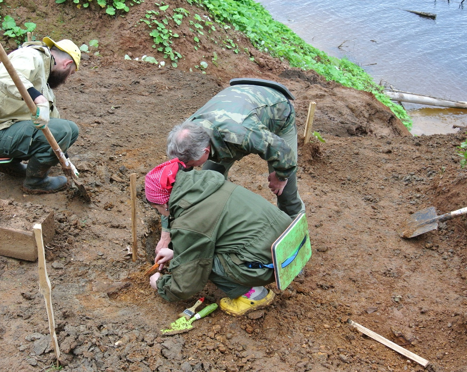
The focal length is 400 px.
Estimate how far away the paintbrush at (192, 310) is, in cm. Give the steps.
Edge pixels: (178, 317), (204, 297)
True size parallel to the image plane ≈ 24.0 cm
Size in the image = √((204 − 178)² + (317 − 297)²) = 33 px
Distance = focal length × true size ÷ size in the image = 400 × 24.0 ÷ 33 = 290.9 cm
